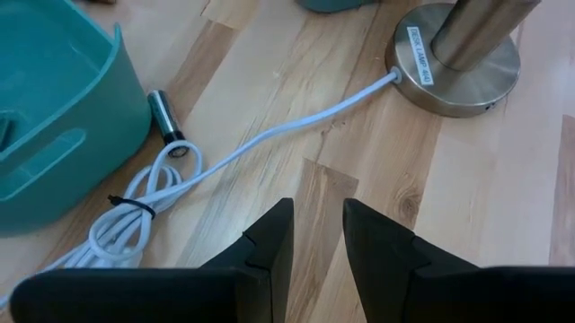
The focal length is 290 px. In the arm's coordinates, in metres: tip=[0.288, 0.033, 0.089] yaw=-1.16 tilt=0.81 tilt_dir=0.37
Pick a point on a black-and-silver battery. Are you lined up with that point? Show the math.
Black-and-silver battery: at (163, 112)
Going straight down, the gripper lands at: (302, 253)
Gap right in the image ≈ -0.096 m
Gap up in the image ≈ 0.089 m
Image right, in the arm's axes = (cos(yaw), sin(yaw)) = (cos(-1.16), sin(-1.16)) = (0.399, -0.917)
Image up, in the arm's axes = (-sin(yaw), cos(yaw)) = (0.917, 0.399)
Move = gap right × image right + gap up × image up = -0.096 × (0.399, -0.917) + 0.089 × (0.917, 0.399) = (0.043, 0.124) m
Goal = tip + move = (0.288, 0.033) + (0.043, 0.124) = (0.331, 0.157) m
Distance to move = √(0.043² + 0.124²) = 0.131 m
Lined up (within 0.02 m)? 0.131 ≥ 0.02, so no
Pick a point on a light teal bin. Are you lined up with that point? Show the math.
Light teal bin: at (75, 108)
Going straight down, the gripper lands at: (302, 253)
Gap right in the image ≈ -0.105 m
Gap up in the image ≈ 0.047 m
Image right, in the arm's axes = (cos(yaw), sin(yaw)) = (cos(-1.16), sin(-1.16)) = (0.399, -0.917)
Image up, in the arm's axes = (-sin(yaw), cos(yaw)) = (0.917, 0.399)
Move = gap right × image right + gap up × image up = -0.105 × (0.399, -0.917) + 0.047 × (0.917, 0.399) = (0.001, 0.115) m
Goal = tip + move = (0.288, 0.033) + (0.001, 0.115) = (0.289, 0.148) m
Distance to move = √(0.001² + 0.115²) = 0.115 m
Lined up (within 0.02 m)? 0.115 ≥ 0.02, so no
